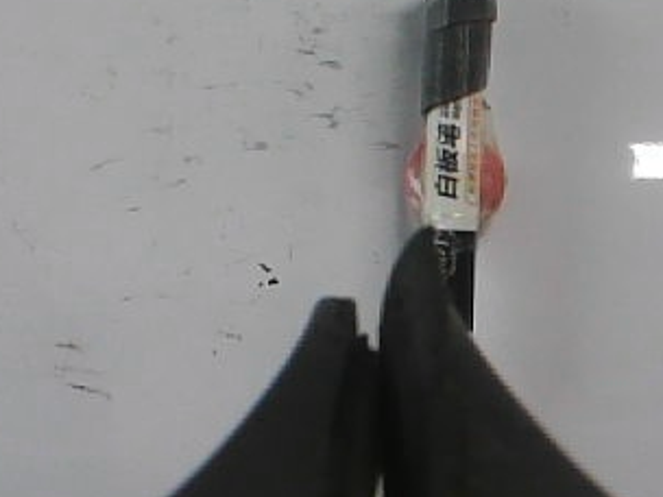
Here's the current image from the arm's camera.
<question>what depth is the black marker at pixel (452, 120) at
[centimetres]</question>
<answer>29.7</answer>
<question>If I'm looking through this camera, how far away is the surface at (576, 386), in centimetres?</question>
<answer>32.5</answer>
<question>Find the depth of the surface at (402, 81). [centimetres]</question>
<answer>32.4</answer>
